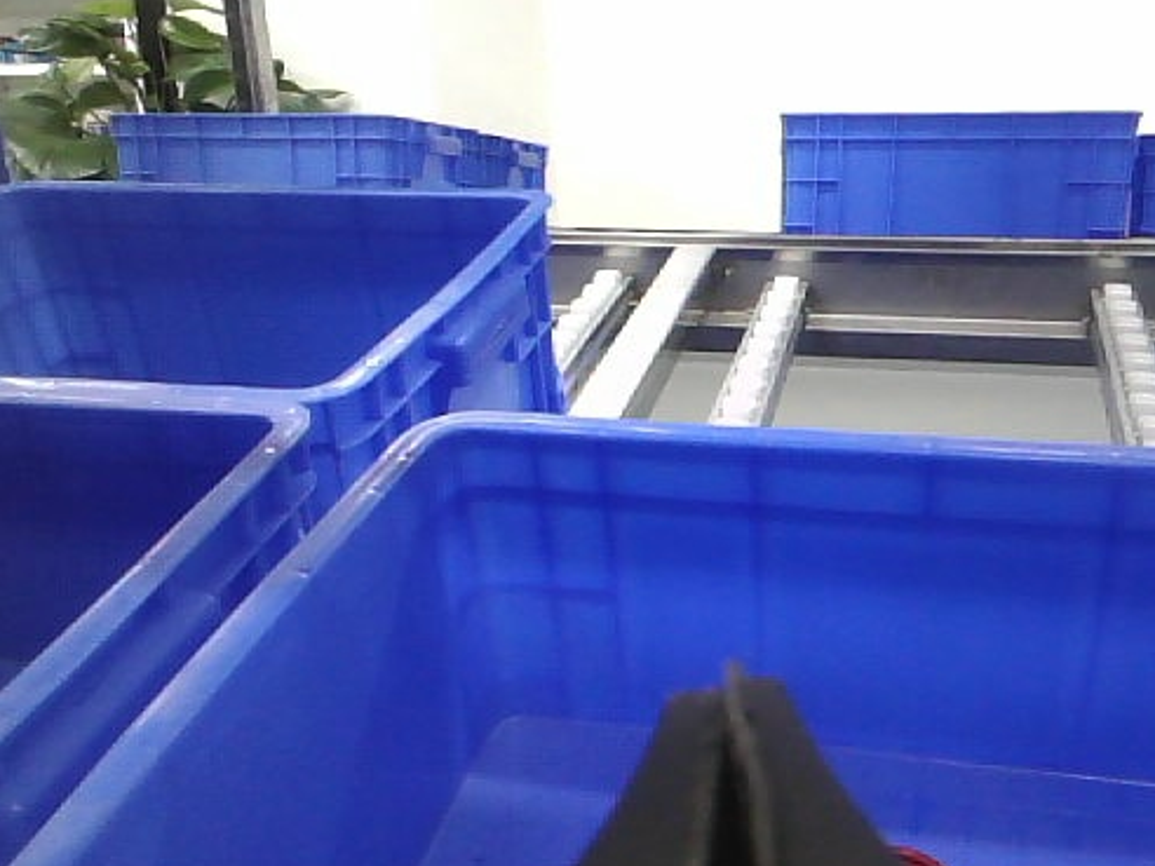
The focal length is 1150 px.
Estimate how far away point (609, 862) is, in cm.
8.2
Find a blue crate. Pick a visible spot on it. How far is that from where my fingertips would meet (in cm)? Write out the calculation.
Where the fingertips would meet: at (734, 773), depth ≈ 11.7 cm
Blue crate: at (1005, 172), depth ≈ 142.4 cm
Forward = object depth − fingertip depth = 142.4 − 11.7 = 130.7 cm
Right of the fingertips ≈ 36.7 cm
Down from the fingertips ≈ -38.1 cm
Straight-line distance = √(forward² + right² + down²) = √(130.7² + 36.7² + (-38.1)²) = 141.0 cm
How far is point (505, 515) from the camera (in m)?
0.500
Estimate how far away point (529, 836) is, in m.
0.494
